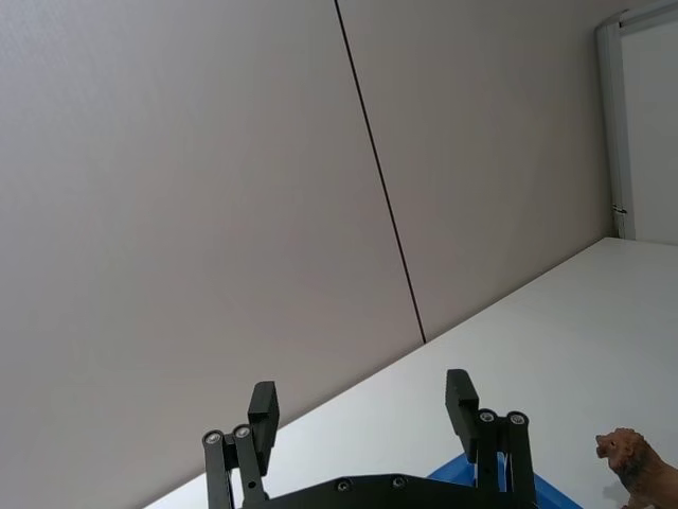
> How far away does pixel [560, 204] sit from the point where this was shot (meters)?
0.679 m
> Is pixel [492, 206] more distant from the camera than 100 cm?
No
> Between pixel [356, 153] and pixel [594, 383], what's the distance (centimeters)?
36.7 cm
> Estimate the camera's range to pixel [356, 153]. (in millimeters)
512 mm
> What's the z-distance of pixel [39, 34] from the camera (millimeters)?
361 mm
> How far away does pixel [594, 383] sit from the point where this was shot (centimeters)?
43.7 cm
